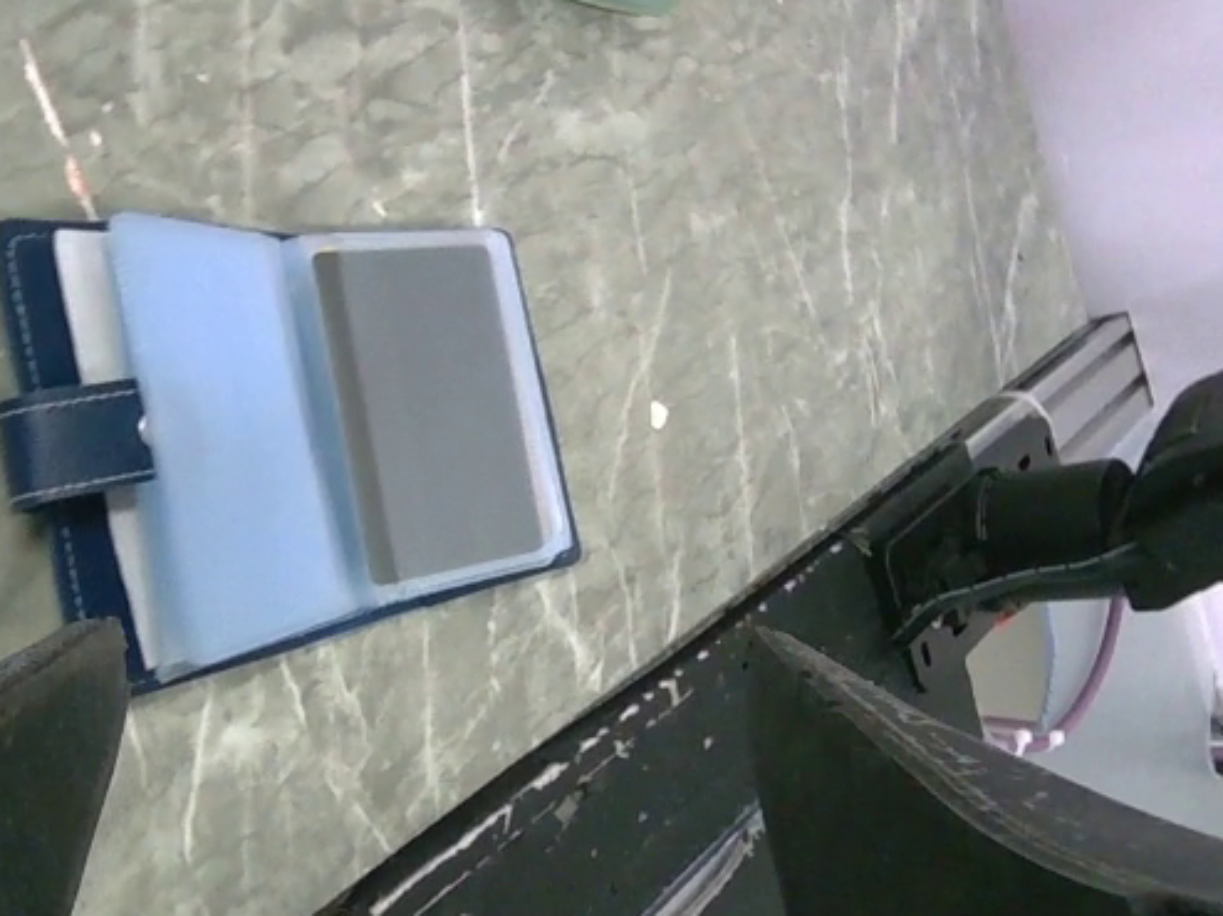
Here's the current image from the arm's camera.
Q: Measure the width of the card holder @ [241, 360] from the image. Report lengths in cm.
A: 9.7 centimetres
Q: How far is the card holder @ [241, 360] from where the picture was taken in cm?
A: 24.1 centimetres
